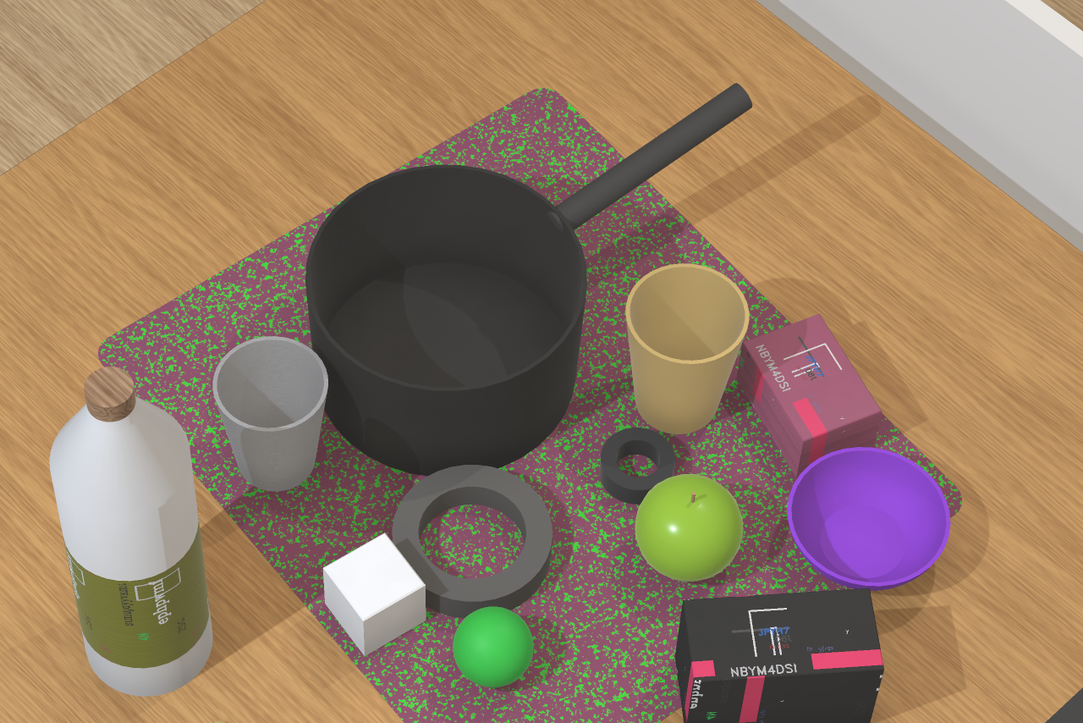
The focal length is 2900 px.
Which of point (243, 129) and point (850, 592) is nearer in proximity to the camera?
point (850, 592)

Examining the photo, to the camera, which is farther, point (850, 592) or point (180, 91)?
point (180, 91)

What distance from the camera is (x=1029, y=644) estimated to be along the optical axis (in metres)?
2.031

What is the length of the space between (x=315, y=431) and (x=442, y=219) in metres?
0.215

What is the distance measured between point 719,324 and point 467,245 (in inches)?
8.30

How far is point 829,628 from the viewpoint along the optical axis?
194.1cm

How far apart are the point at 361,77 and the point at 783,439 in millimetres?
474

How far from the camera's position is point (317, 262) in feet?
6.840

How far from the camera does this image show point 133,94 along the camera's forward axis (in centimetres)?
229.1

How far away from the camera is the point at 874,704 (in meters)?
1.966

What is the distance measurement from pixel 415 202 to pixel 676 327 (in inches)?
8.41

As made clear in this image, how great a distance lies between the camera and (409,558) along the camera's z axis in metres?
2.026

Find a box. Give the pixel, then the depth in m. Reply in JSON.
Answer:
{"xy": [779, 658], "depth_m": 1.927}

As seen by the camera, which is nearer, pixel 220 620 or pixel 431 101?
pixel 220 620

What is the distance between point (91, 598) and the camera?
1.893m

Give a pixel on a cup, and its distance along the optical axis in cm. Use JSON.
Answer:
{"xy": [688, 331], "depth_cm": 212.3}

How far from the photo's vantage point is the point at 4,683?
198.8 cm

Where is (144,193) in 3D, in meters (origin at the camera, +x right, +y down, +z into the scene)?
(-0.306, -0.129, 2.234)

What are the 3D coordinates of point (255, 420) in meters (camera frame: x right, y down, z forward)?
(-0.207, 0.043, 2.097)
